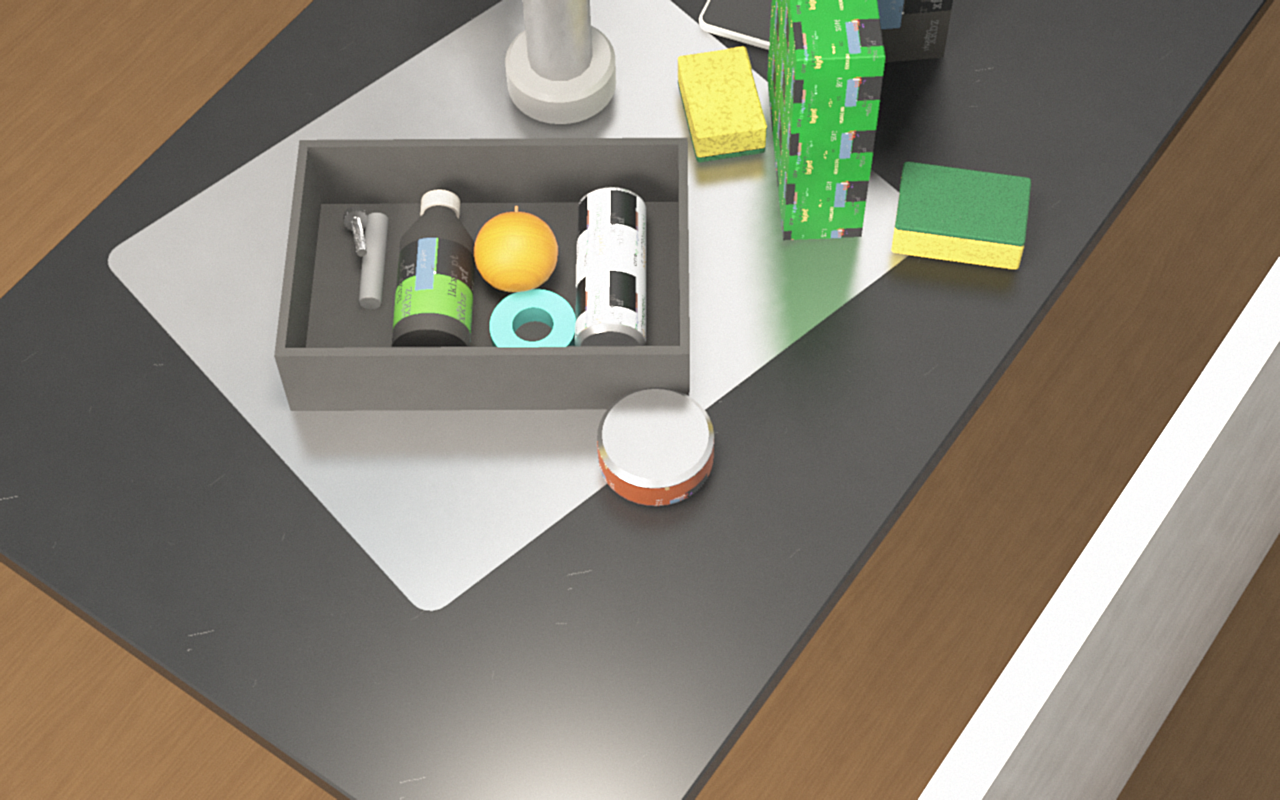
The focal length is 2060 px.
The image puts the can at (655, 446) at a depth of 1.5 m.
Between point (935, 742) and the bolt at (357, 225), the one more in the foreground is the bolt at (357, 225).
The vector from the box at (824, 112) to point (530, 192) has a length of 0.3 m.
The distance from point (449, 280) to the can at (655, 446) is 0.2 m.
